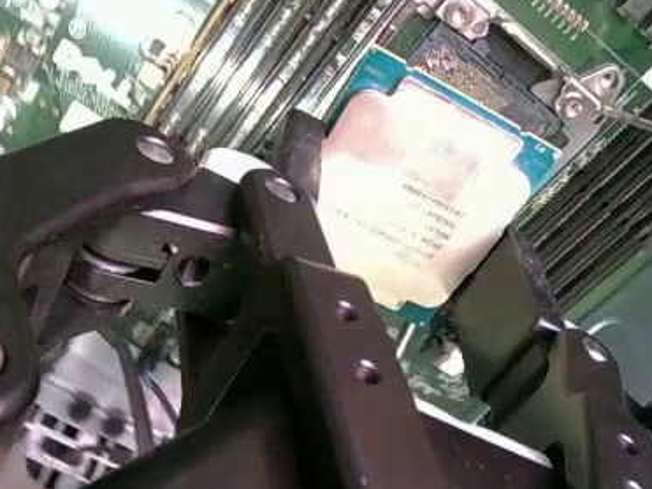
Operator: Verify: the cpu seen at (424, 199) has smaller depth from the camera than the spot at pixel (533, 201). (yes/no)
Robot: yes
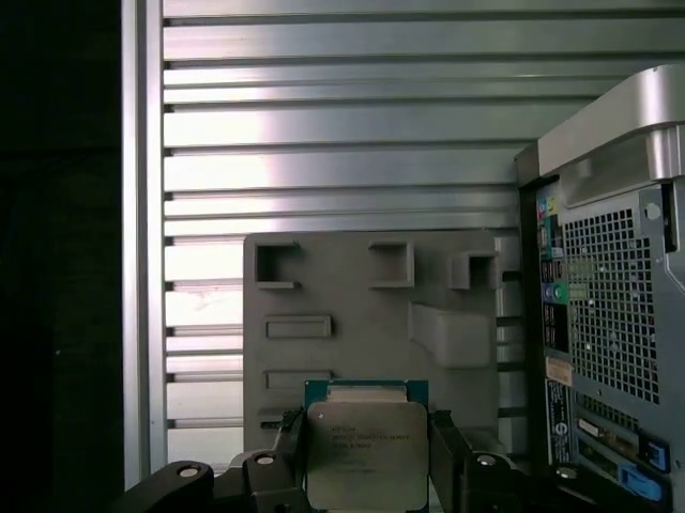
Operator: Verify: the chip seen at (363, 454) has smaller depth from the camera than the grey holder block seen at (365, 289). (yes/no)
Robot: yes
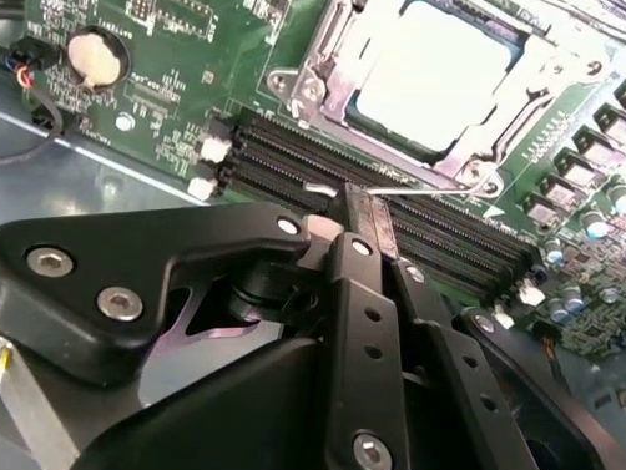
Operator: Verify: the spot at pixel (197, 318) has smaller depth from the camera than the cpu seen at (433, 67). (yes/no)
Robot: yes
